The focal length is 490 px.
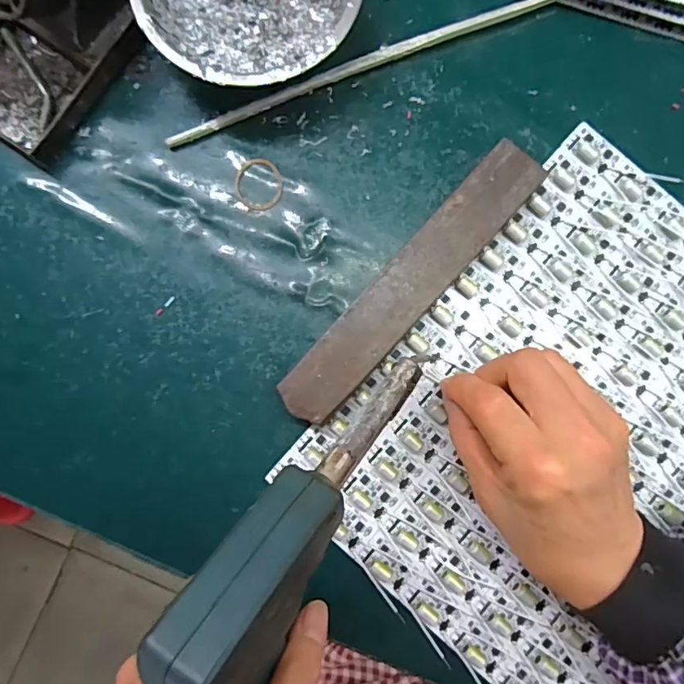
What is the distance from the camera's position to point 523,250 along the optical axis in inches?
11.47

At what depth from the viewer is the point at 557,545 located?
8.07 inches

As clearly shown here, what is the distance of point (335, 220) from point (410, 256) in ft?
0.172

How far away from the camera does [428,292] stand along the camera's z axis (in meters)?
0.276

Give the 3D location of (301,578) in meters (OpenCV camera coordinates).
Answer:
(-0.014, 0.089, 0.180)

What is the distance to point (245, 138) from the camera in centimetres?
30.7

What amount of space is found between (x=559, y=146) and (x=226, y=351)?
0.784ft

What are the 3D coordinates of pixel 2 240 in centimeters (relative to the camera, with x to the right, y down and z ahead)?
(-19.9, -5.9, 30.3)

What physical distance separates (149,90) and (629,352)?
13.14 inches

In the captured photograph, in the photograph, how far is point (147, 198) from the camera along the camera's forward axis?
0.996ft

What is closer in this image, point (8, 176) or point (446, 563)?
point (446, 563)

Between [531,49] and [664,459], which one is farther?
[531,49]

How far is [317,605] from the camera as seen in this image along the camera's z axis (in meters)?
0.223

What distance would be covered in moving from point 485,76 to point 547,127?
50 mm

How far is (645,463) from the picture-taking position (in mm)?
273

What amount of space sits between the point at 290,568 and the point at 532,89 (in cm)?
30.5

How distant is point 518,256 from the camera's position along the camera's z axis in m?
0.291

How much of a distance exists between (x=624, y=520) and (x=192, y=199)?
290 millimetres

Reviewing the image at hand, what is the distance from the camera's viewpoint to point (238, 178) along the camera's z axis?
30.3cm

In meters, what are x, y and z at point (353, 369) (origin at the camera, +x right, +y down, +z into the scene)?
(0.008, 0.016, 0.274)

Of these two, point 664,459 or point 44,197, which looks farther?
point 44,197
